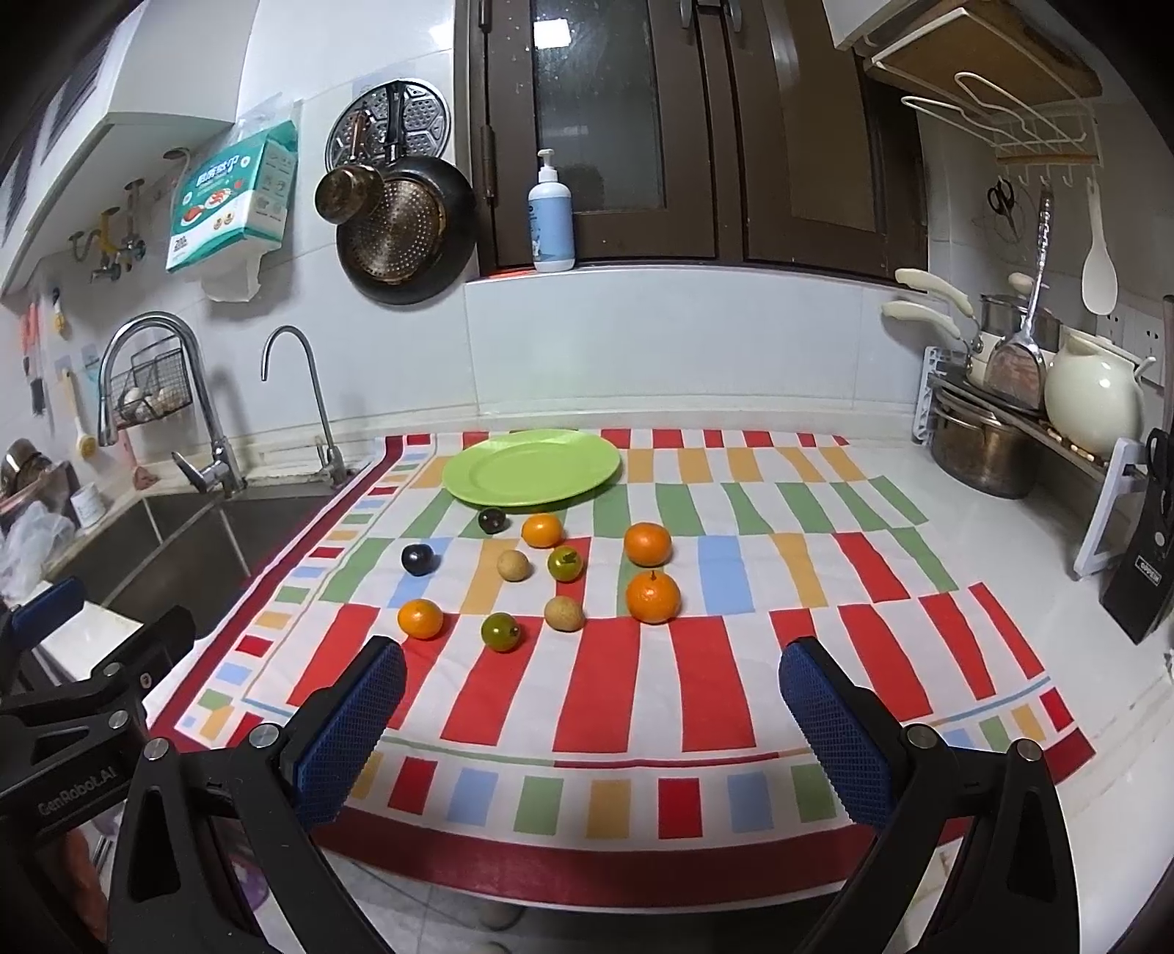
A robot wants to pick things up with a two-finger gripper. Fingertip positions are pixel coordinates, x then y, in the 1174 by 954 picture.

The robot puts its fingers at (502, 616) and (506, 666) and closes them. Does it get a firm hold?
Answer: Yes

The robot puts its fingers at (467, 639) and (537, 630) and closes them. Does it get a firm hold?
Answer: Yes

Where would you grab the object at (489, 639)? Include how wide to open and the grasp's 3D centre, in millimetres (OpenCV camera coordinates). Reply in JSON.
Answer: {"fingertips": [[471, 639], [534, 636]], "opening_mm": 47, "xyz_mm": [-66, 96, 312]}

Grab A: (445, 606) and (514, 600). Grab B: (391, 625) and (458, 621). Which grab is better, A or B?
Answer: B

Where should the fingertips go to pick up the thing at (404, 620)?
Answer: [[384, 635], [462, 617]]

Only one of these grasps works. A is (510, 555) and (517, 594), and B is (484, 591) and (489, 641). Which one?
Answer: A

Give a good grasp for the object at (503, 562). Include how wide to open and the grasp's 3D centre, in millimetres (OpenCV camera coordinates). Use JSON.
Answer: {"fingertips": [[484, 594], [547, 555]], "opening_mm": 71, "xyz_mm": [-66, 59, 378]}

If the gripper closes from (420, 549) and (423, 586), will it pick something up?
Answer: Yes

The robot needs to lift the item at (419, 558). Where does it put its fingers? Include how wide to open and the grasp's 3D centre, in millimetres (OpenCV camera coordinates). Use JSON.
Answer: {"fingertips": [[387, 575], [453, 562]], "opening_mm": 64, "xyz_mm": [-159, 58, 388]}

